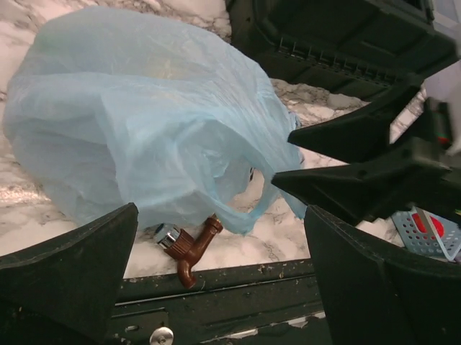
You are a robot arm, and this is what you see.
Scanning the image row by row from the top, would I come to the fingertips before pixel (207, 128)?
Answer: no
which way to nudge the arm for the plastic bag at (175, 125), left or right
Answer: left
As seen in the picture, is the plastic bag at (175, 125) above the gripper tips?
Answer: yes
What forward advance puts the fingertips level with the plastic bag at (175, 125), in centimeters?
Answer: 9.3 cm
